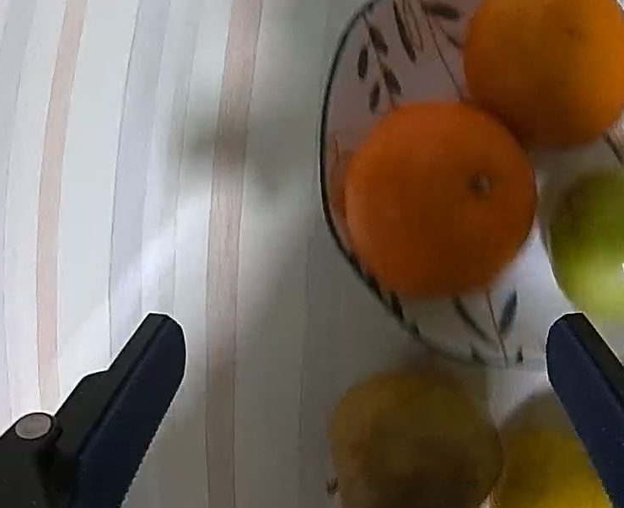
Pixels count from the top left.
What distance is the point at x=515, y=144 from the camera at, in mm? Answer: 147 mm.
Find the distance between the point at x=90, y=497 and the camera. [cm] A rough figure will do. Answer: 7 cm.
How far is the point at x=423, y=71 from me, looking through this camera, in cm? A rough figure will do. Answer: 18 cm.
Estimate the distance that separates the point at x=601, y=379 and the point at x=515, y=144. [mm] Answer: 84 mm.
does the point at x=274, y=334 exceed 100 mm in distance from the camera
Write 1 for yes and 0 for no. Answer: 1
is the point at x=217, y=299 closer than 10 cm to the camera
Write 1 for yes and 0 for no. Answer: 0
